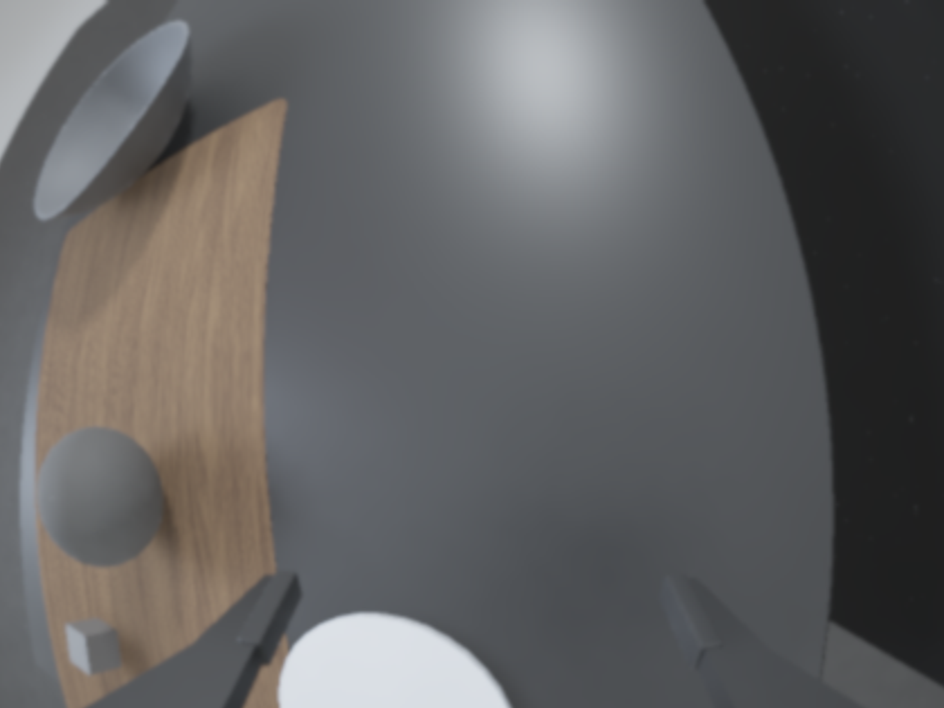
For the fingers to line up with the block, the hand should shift 220 millimeters to the left.
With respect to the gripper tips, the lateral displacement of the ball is 156 millimeters to the left.
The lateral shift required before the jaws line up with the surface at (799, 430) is 112 millimeters to the right.
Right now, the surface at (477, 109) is 203 millimeters from the gripper tips.
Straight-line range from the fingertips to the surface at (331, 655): 105 millimeters.
